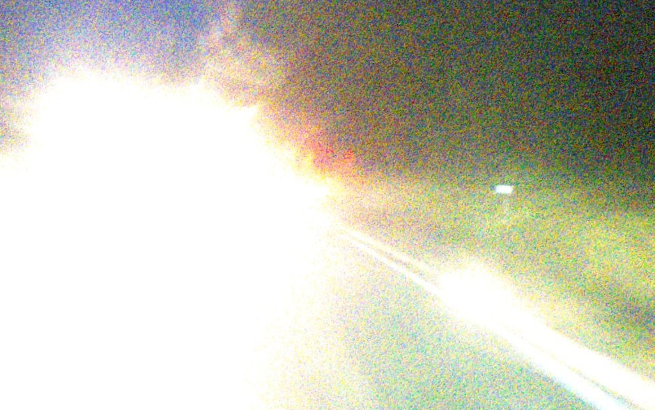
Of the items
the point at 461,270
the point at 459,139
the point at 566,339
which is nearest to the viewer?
the point at 566,339

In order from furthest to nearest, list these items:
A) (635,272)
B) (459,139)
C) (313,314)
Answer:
(459,139) → (635,272) → (313,314)

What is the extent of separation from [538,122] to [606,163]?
712cm

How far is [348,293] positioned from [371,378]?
505 centimetres

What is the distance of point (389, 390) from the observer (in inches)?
312

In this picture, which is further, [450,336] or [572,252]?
[572,252]

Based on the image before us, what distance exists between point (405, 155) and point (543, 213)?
26.9m

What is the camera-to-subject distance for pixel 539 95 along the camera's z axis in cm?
3070

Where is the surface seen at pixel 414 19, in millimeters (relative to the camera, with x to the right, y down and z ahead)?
(3053, -6218, 39402)

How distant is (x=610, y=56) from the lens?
2392cm

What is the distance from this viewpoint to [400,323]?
1072 cm

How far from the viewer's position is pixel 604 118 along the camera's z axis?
23.3m

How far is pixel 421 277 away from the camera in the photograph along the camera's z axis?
15.8 metres

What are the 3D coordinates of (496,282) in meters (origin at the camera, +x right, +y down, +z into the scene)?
(2.01, 0.88, 13.45)

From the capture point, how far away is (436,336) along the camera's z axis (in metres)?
10.3

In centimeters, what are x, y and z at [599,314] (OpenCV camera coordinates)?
(238, 91, 989)

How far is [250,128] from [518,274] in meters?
11.1

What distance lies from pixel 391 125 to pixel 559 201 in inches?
1008

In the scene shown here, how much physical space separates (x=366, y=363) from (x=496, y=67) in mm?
29163

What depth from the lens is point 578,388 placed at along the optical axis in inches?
316

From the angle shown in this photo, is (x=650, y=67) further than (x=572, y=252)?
Yes

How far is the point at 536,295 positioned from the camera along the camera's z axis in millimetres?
11899

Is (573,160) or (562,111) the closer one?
(573,160)
